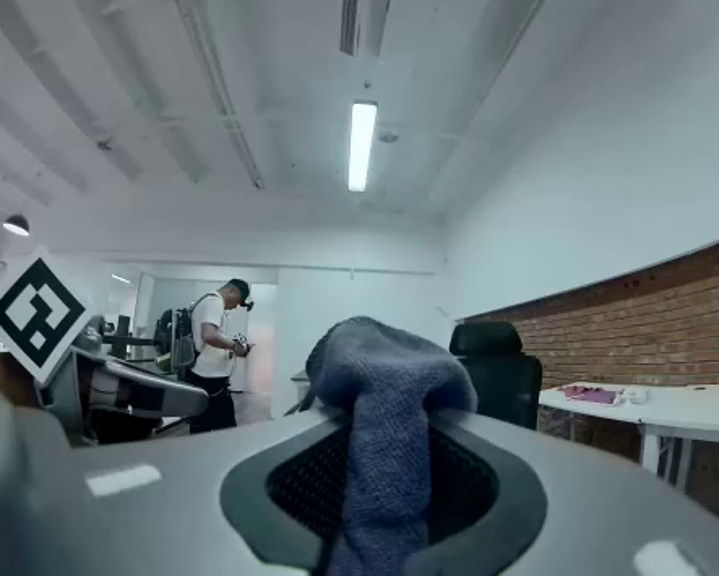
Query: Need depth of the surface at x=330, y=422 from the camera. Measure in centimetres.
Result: 8 centimetres.
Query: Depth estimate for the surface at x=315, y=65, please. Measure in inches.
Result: The depth is 70 inches.
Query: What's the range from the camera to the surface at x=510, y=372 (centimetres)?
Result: 98 centimetres, roughly.
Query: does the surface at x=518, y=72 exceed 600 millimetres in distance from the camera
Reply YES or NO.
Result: YES
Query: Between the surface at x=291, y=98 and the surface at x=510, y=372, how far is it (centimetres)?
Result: About 300 centimetres.
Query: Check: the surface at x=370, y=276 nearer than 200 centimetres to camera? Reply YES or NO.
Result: NO
